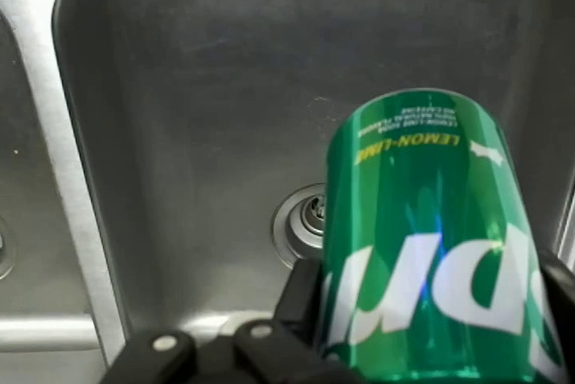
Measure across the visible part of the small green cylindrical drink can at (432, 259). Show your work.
True span ≈ 5.2 cm
Edge pixels: (323, 284), (531, 238)
Span in the image = sqrt((531 - 323)^2 + (284 - 238)^2) = 213 px
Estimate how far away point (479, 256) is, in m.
0.132
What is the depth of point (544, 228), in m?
0.488
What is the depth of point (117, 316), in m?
0.491
